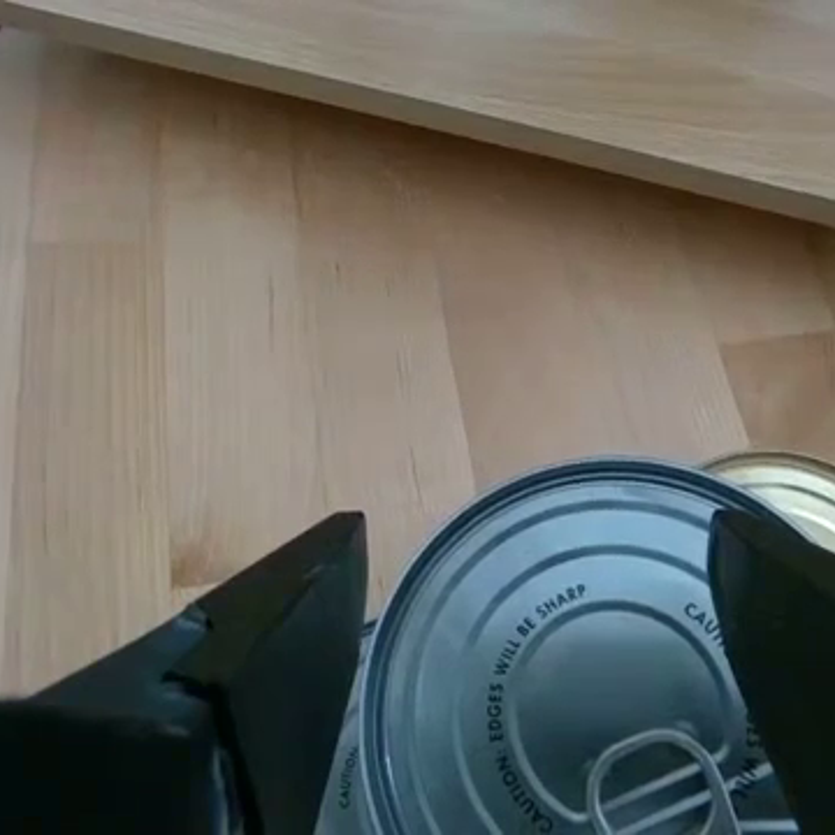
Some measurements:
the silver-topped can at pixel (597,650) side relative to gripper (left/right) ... right
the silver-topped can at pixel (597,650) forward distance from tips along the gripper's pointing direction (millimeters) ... 12
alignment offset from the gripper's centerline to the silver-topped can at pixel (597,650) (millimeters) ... right: 12; down: 28
